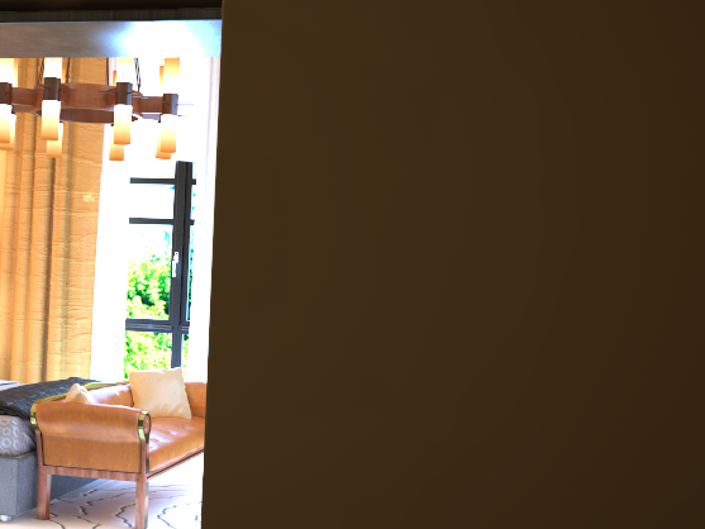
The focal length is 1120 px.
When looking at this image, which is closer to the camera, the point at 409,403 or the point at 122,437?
the point at 409,403

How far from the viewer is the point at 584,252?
9.21 ft

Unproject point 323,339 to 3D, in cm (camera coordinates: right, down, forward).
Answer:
(-8, 19, 290)

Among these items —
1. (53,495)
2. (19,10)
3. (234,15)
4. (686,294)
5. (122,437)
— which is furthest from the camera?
(53,495)

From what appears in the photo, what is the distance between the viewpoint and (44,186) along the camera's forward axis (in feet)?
25.8

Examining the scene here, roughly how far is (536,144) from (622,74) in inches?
10.4

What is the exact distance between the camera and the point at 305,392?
2.90m

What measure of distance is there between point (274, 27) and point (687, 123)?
1060 millimetres

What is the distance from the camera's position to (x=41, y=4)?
12.3 ft

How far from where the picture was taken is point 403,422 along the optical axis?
9.40 ft

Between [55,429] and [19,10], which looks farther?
[55,429]

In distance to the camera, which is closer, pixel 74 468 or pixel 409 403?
pixel 409 403

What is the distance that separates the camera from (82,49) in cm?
406

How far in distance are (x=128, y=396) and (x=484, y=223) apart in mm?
4336

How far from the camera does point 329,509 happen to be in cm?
289

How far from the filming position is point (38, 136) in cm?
789

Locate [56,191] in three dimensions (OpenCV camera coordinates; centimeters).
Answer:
(-212, -52, 788)

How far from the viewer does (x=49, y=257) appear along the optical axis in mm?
7948

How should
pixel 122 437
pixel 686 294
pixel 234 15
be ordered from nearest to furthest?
pixel 686 294, pixel 234 15, pixel 122 437

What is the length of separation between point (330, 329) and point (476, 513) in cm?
58

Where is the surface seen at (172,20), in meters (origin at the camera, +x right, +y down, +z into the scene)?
(-0.58, -0.78, 3.56)

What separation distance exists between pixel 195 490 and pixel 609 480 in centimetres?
424

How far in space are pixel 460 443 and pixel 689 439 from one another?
54cm
